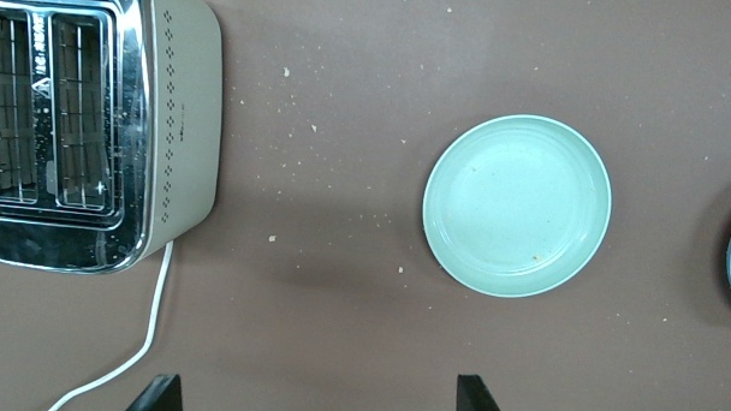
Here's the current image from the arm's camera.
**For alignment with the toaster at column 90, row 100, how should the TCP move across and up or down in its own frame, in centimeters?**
20.2 cm to the left / 13.1 cm up

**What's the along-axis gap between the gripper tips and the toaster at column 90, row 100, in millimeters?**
about 225 mm

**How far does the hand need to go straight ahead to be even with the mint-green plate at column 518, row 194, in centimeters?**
about 35.0 cm

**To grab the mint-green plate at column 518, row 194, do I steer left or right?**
right

